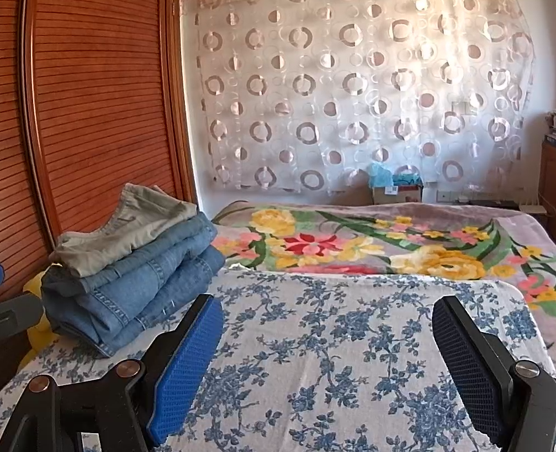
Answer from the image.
In this photo, of the blue-flowered cover @ column 358, row 387 and point column 75, row 278, the more distant one is point column 75, row 278.
As for point column 535, row 42 and point column 55, row 69, the farther away is point column 535, row 42.
Point column 529, row 210 lies at roughly 167.1 centimetres from the camera.
